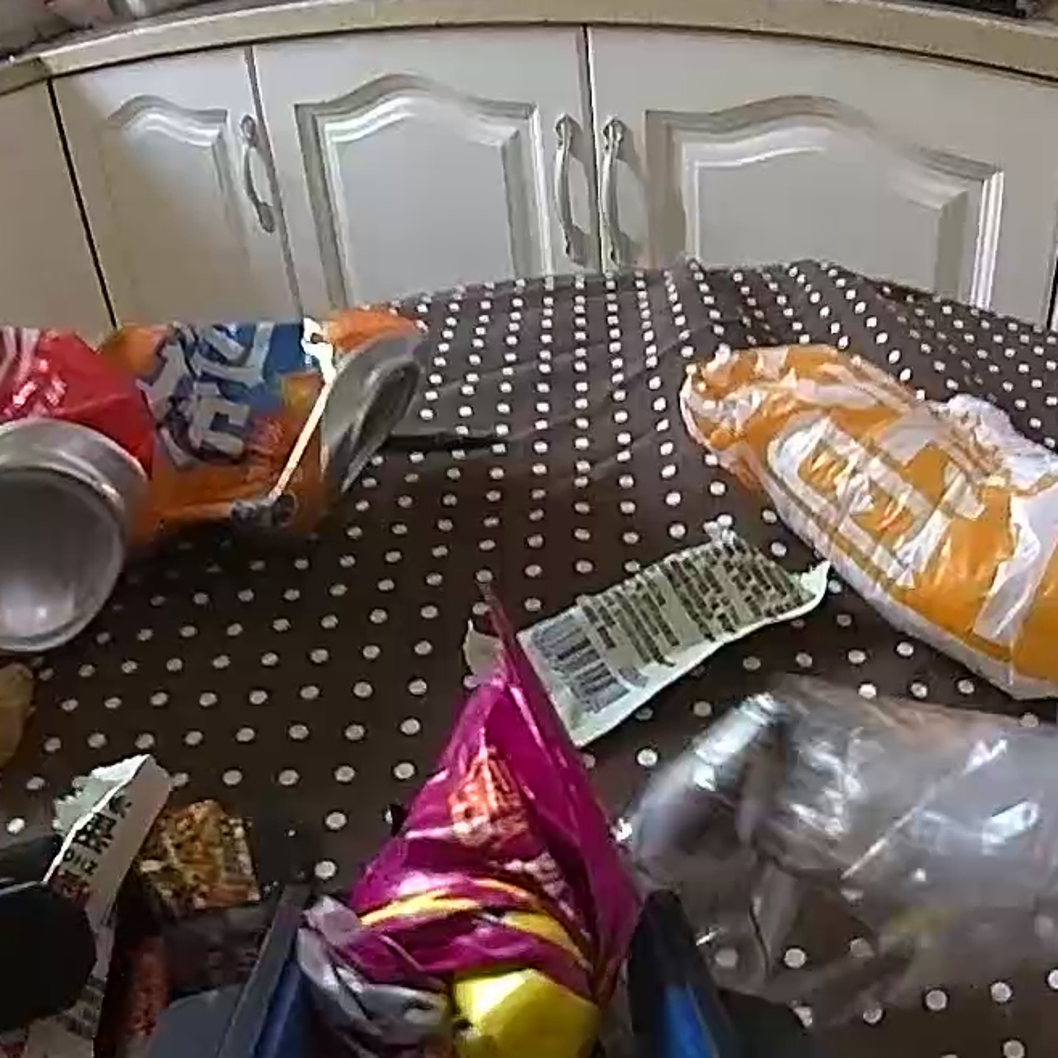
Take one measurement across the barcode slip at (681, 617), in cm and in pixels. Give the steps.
Actual size ≈ 2.3 cm
Edges: (651, 566), (705, 657)
Size in the image = √((705 − 651)² + (657 − 566)²) = 106 px
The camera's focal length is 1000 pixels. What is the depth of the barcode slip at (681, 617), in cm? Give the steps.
Depth = focal length × actual size ÷ size in the image = 1000 × 2.3 ÷ 106 = 21.7 cm
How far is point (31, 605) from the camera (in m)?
0.22
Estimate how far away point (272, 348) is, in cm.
27.9
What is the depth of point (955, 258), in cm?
66.2
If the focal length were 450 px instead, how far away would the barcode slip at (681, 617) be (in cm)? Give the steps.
Depth = focal length × actual size ÷ size in the image = 450 × 2.3 ÷ 106 = 9.8 cm
